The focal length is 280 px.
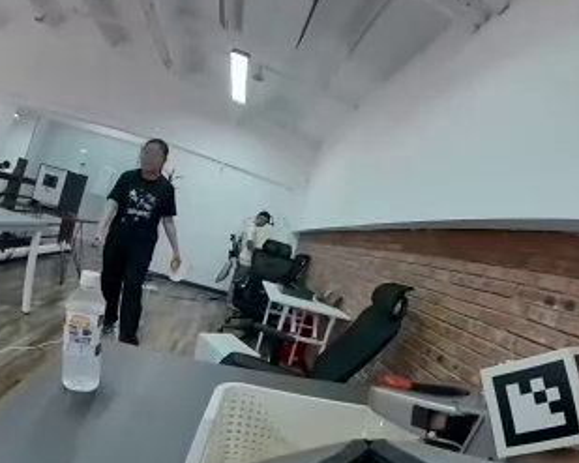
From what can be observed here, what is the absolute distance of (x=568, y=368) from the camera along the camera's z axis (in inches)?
4.29

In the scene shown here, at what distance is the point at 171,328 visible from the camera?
2.797 meters

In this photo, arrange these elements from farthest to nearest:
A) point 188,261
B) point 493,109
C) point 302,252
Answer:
point 188,261 → point 302,252 → point 493,109

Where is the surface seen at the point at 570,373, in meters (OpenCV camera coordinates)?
(0.174, 0.082, 0.106)

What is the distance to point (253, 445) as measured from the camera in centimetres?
32.1

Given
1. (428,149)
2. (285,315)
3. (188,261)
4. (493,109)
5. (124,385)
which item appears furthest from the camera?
(188,261)

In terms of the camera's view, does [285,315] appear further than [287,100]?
No

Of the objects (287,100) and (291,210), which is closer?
(287,100)

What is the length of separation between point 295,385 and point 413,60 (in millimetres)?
2767

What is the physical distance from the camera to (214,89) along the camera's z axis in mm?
4966

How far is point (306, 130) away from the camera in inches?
197.59

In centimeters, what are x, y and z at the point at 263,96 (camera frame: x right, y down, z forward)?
(-45.7, -211.0, 453.2)

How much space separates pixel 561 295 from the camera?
60.3cm

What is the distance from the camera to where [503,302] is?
2.666 feet

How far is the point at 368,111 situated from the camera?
9.977 feet

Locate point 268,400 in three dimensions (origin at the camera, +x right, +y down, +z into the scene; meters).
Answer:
(-0.036, 0.216, 0.333)

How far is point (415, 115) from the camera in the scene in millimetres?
1844

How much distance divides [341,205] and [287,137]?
287.9 cm

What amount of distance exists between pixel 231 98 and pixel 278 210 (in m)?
2.113

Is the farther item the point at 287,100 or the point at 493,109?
the point at 287,100

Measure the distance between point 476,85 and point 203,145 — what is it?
14.500 ft

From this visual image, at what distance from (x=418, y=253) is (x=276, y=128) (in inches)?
167.19

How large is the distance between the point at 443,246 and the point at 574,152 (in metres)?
0.760
